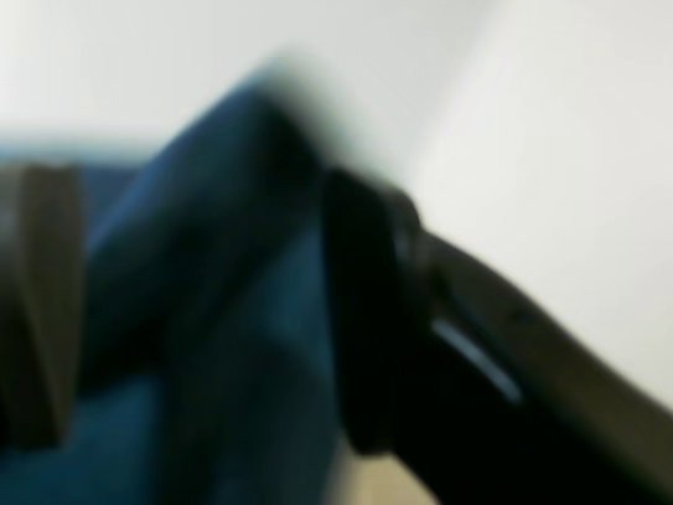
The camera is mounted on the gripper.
Query: How far does the surface at (273,88) lie from the point of view of this shot?
Result: Roughly 16.0 centimetres.
Query: The surface at (368,60) — depth?
Result: Roughly 16.7 centimetres.
Query: Compute the depth of the surface at (341,71) in camera coordinates.
Result: Roughly 16.5 centimetres.
Query: Next, the distance between the surface at (273,88) and the surface at (544,99).
Result: Roughly 6.5 centimetres.
Query: Along the viewing direction, how far away is the surface at (544,99)?
Result: Roughly 17.5 centimetres.
Query: How much distance lies between the surface at (341,71) and the surface at (368,60), point to point?
Result: Roughly 0.7 centimetres.
Query: What depth would a depth sensor at the camera report for the surface at (508,184)?
Result: Roughly 16.8 centimetres.
Query: what is distance of the surface at (166,67) to the camera
Result: Roughly 15.6 centimetres.
